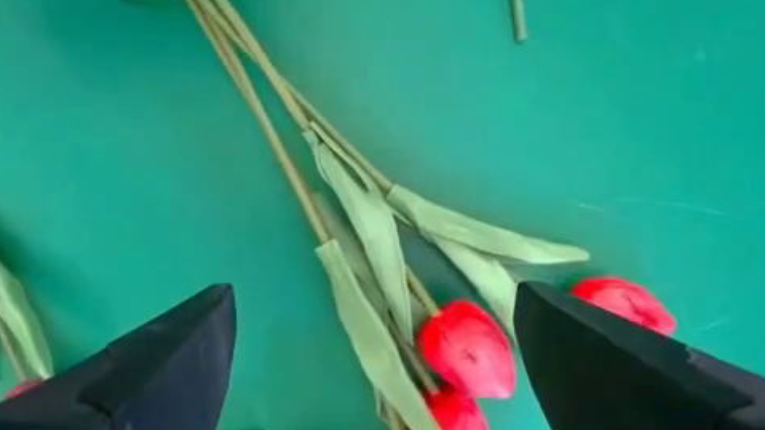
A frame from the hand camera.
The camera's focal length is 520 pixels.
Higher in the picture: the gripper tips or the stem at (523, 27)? The stem at (523, 27) is higher in the picture.
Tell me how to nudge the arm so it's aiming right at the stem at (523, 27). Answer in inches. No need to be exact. Just 3 inches to the right and 2 inches up.
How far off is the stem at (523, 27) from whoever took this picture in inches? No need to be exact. Approximately 10 inches.
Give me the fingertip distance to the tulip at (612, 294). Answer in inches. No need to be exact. Roughly 7 inches.
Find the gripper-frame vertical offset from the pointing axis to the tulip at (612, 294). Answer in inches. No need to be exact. In the end effector's frame, the vertical correction needed to align with the tulip at (612, 294) is 2 inches down.
